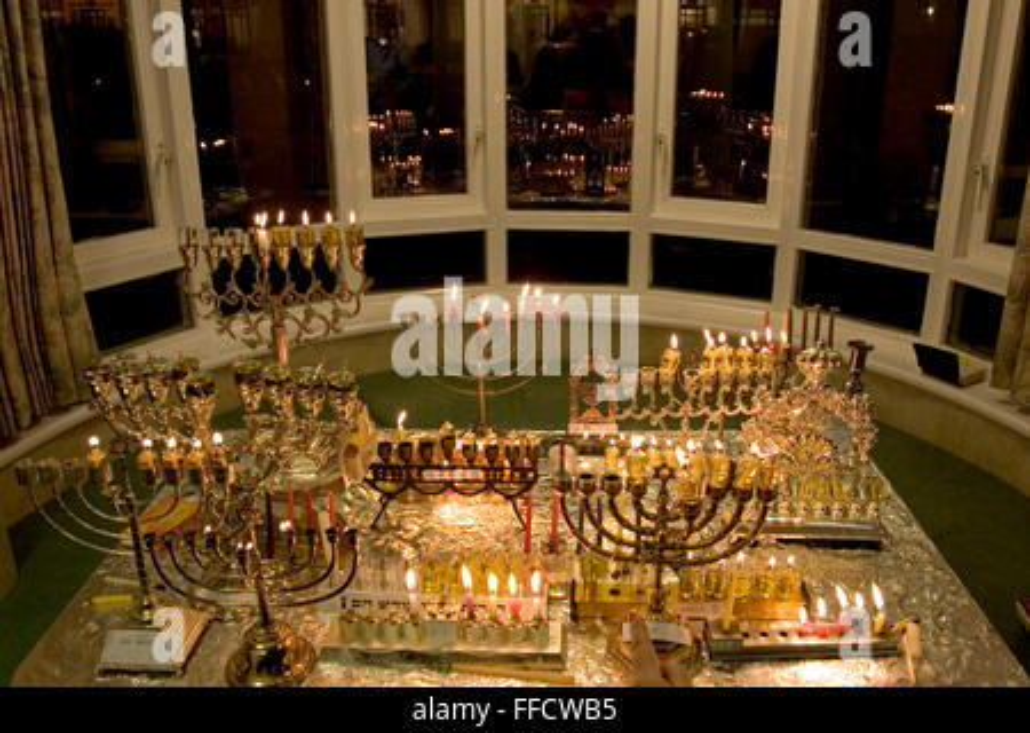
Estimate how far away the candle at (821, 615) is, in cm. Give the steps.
Endpoints: (820, 598), (823, 638)
True size ≈ 9.6 cm
Size in the image = √((823 − 820)² + (638 − 598)²) = 40 px
Focal length ≈ 940 px
Depth = focal length × true size ÷ size in the image = 940 × 9.6 ÷ 40 = 225.6 cm
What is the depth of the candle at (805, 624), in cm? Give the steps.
Endpoints: (803, 606), (803, 637)
True size ≈ 7.6 cm
Size in the image = 637 − 606 = 31 px
Depth = focal length × true size ÷ size in the image = 940 × 7.6 ÷ 31 = 230.5 cm
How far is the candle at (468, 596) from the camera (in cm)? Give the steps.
Endpoints: (465, 566), (472, 620)
True size ≈ 13.4 cm
Size in the image = √((472 − 465)² + (620 − 566)²) = 54 px
Depth = focal length × true size ÷ size in the image = 940 × 13.4 ÷ 54 = 233.3 cm
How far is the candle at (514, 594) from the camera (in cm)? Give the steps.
Endpoints: (512, 573), (514, 620)
True size ≈ 11.6 cm
Size in the image = √((514 − 512)² + (620 − 573)²) = 47 px
Depth = focal length × true size ÷ size in the image = 940 × 11.6 ÷ 47 = 232.0 cm
